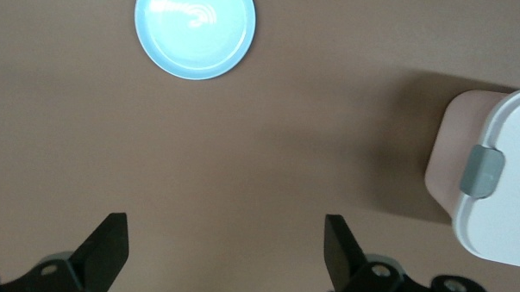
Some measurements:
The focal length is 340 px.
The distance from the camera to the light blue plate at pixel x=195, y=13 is fifty-two centimetres.
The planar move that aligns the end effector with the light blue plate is seven centimetres left and eighteen centimetres up.
